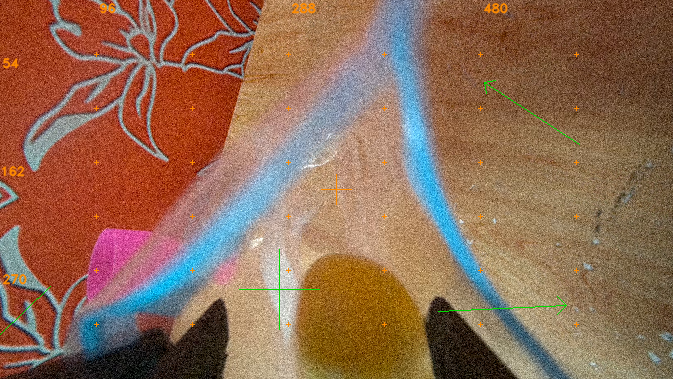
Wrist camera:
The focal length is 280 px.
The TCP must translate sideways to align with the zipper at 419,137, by 0.101 m right.
